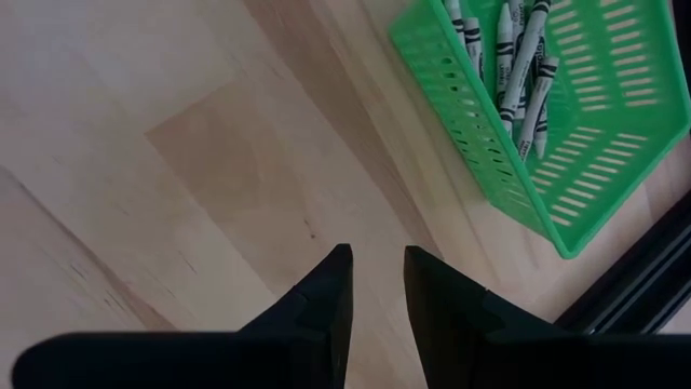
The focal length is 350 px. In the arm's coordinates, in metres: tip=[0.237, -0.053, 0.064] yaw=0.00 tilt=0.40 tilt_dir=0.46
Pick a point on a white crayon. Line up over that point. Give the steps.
White crayon: at (551, 64)
Where the gripper would land: (314, 206)
Gap right in the picture ≈ 0.133 m
Gap up in the picture ≈ 0.076 m
Picture right, in the arm's axes = (cos(yaw), sin(yaw)) = (cos(0.00), sin(0.00)) = (1.000, 0.000)
Picture up, in the arm's axes = (-sin(yaw), cos(yaw)) = (0.000, 1.000)
Move = gap right × picture right + gap up × picture up = 0.133 × (1.000, 0.000) + 0.076 × (0.000, 1.000) = (0.133, 0.076) m
Goal = tip + move = (0.237, -0.053) + (0.133, 0.076) = (0.370, 0.023) m
Distance to move = √(0.133² + 0.076²) = 0.153 m
Already lined up (within 0.02 m)? 0.153 ≥ 0.02, so no
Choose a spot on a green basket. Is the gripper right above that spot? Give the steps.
Green basket: at (620, 93)
Where the gripper would land: (314, 206)
Gap right in the picture ≈ 0.179 m
Gap up in the picture ≈ 0.062 m
Picture right, in the arm's axes = (cos(yaw), sin(yaw)) = (cos(0.00), sin(0.00)) = (1.000, 0.000)
Picture up, in the arm's axes = (-sin(yaw), cos(yaw)) = (0.000, 1.000)
Move = gap right × picture right + gap up × picture up = 0.179 × (1.000, 0.000) + 0.062 × (0.000, 1.000) = (0.179, 0.062) m
Goal = tip + move = (0.237, -0.053) + (0.179, 0.062) = (0.416, 0.009) m
Distance to move = √(0.179² + 0.062²) = 0.189 m
Lined up (within 0.02 m)? 0.189 ≥ 0.02, so no
